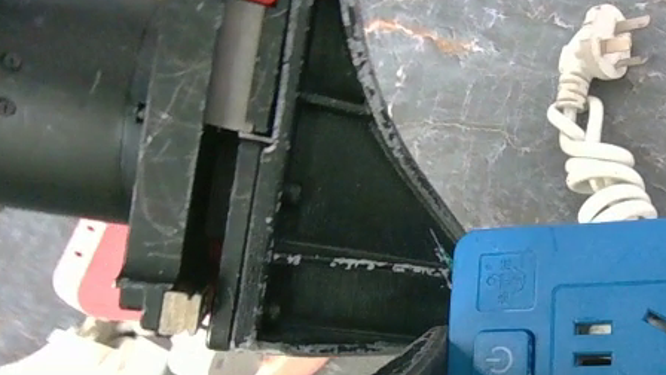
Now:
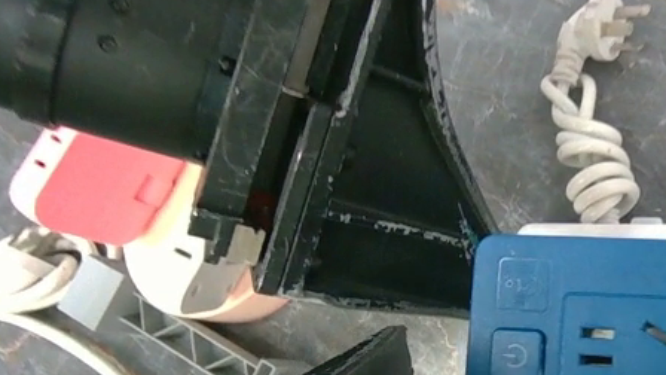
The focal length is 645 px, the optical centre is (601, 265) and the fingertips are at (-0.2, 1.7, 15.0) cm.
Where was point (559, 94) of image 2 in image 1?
[565, 120]
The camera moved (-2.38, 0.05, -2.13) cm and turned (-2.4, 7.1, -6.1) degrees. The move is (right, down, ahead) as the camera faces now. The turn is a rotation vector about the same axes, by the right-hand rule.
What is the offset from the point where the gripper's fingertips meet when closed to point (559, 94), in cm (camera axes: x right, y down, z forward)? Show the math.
Same point in image 1: (565, 120)
Lens distortion: small
Without the rotation = (565, 120) rotated by (2.4, -7.1, 6.1) degrees = (501, 82)
Parallax in x = 501 − 559 = -58 px
Pixels from centre = 501 − 601 = -100 px
Depth = (focal length × move right − pixels from centre × move ahead) ÷ parallax = (645 × (-2.38) − (-100) × (-2.13)) ÷ (-58) = (-1535.1 − 213) ÷ (-58) = -1748.1 ÷ (-58) = 30.1 cm
Right of the camera = (x − centre x) × depth ÷ focal length = (559 − 601) × 30.1 ÷ 645 = -2.0 cm
Down from the camera = (y − centre y) × depth ÷ focal length = (94 − 265) × 30.1 ÷ 645 = -8.0 cm
Offset = (right, down, depth) − fingertips = (-2.0, -8.0, 30.1) − (-0.2, 1.7, 15.0) = (-1.8, -9.7, 15.1) cm
Is that point where the fingertips would close? no
